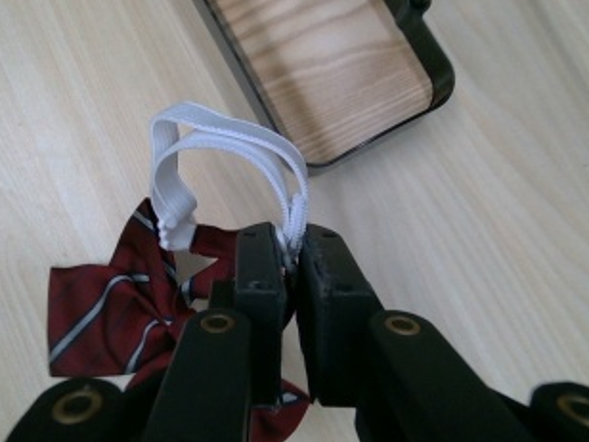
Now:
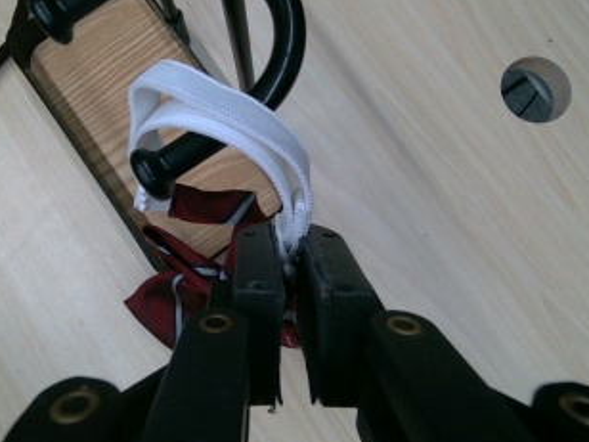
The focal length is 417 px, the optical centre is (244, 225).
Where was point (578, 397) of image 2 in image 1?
on the gripper
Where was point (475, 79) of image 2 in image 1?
out of view
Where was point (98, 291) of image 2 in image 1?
[201, 181]
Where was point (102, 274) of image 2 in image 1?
[208, 162]
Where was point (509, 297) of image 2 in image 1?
out of view
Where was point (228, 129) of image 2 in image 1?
moved
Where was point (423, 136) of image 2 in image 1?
out of view
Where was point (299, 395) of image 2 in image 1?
hidden
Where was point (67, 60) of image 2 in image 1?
out of view
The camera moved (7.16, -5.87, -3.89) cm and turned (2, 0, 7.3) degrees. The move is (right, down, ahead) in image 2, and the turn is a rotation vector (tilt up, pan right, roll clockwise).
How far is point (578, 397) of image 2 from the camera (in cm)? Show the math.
In image 1: it moves with the camera, so can't triangulate
Depth ≈ 5.5 cm
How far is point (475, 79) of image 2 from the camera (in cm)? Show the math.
In image 1: out of view, so can't triangulate
Depth ≈ 29.5 cm
